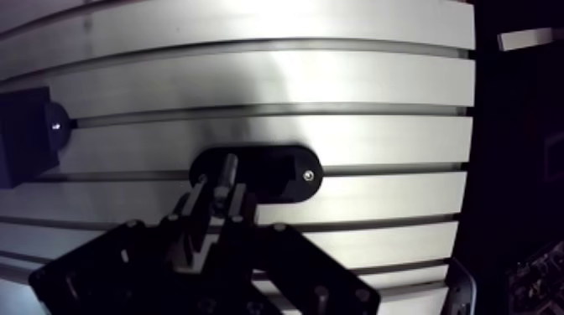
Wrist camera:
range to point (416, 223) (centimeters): 27.4
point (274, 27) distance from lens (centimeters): 22.3
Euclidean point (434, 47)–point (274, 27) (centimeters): 13.4
